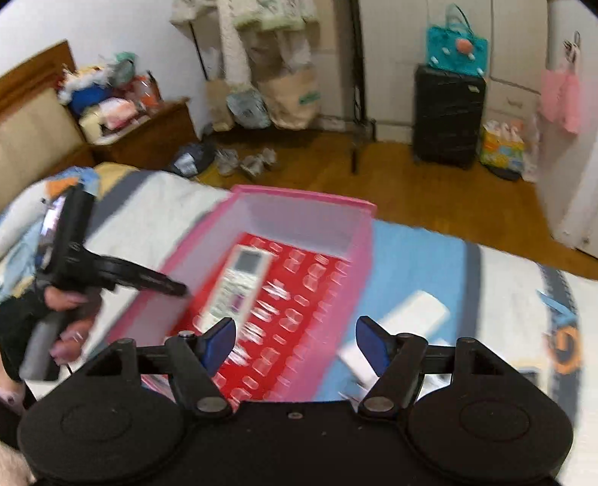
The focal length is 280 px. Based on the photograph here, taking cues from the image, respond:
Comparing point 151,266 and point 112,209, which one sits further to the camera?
point 112,209

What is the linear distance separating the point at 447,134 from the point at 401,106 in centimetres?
32.5

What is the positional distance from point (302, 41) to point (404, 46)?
1.823ft

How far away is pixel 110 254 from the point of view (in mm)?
534

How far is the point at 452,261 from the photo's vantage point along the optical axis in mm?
394

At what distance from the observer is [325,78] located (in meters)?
1.502

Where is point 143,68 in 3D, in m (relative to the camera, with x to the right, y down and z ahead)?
(-0.819, -0.950, 1.121)

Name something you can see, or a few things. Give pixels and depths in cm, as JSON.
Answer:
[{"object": "remote", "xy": [237, 284], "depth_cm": 37.7}, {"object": "box", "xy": [299, 195], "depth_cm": 38.4}]

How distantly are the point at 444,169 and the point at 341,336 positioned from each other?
1376 mm

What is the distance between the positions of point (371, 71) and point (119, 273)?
1.545 meters

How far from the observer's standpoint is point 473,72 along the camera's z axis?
0.961 meters

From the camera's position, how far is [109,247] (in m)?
0.543

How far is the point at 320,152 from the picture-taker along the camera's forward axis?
157.1 centimetres

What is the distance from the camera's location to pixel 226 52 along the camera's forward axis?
1.025 m

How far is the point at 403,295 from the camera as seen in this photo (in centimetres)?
36.4

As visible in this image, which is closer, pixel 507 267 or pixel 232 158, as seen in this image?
pixel 507 267

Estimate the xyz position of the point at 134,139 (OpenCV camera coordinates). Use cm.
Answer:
(-65.1, -42.2, 93.3)
